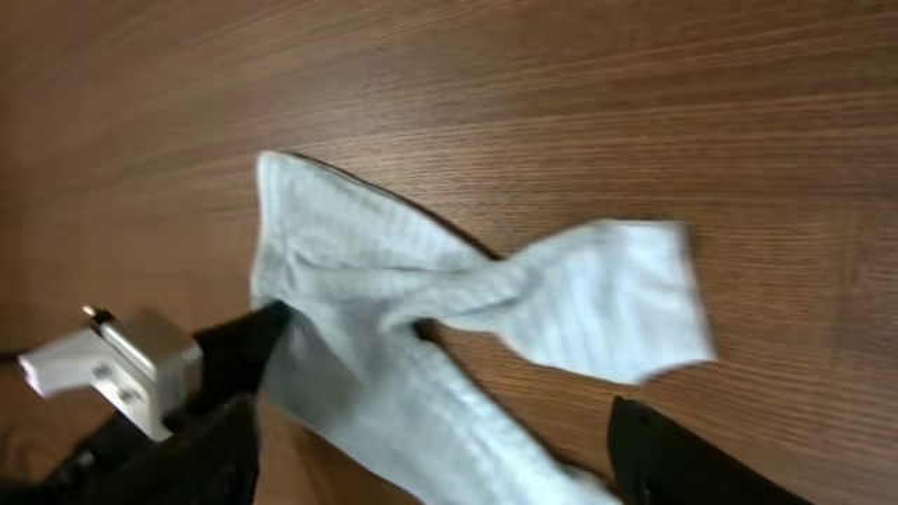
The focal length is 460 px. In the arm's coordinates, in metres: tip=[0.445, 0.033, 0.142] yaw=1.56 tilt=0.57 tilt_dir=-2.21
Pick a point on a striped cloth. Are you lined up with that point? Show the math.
Striped cloth: pixel (587, 302)
Where the gripper would land: (585, 292)
Offset right in the picture: about 0.001 m
Offset up in the picture: about -0.005 m
Picture right, in the arm's axes = (cos(yaw), sin(yaw)) = (cos(1.56), sin(1.56)) = (0.011, 1.000)
Picture up, in the arm's axes = (-sin(yaw), cos(yaw)) = (-1.000, 0.011)
Move = offset right * picture right + offset up * picture up = 0.001 * (0.011, 1.000) + (-0.005) * (-1.000, 0.011) = (0.005, 0.001) m
New position = tip + move = (0.445, 0.033) + (0.005, 0.001) = (0.450, 0.034) m
Length of the move = sqrt(0.005^2 + 0.001^2) = 0.005 m
Lined up (within 0.02 m)? 0.005 < 0.02, so yes
